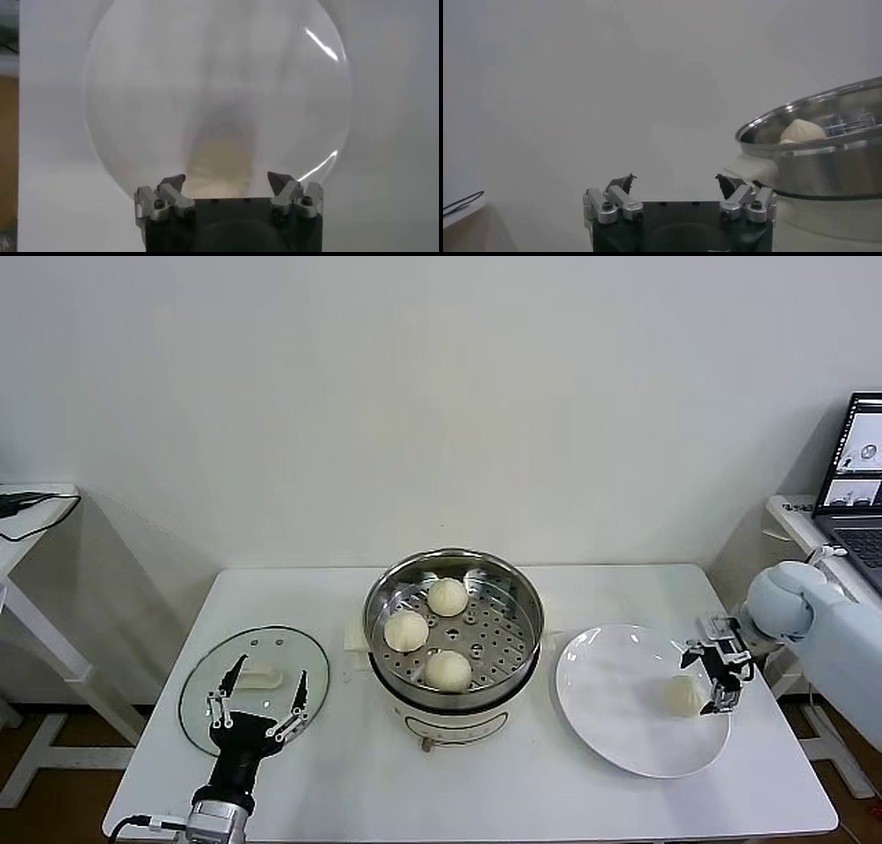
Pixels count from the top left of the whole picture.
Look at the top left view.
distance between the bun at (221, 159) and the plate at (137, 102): 12.2 centimeters.
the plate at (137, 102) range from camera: 26.6 centimeters.
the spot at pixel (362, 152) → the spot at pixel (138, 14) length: 34.2 centimeters.
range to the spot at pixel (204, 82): 28.1 centimeters.
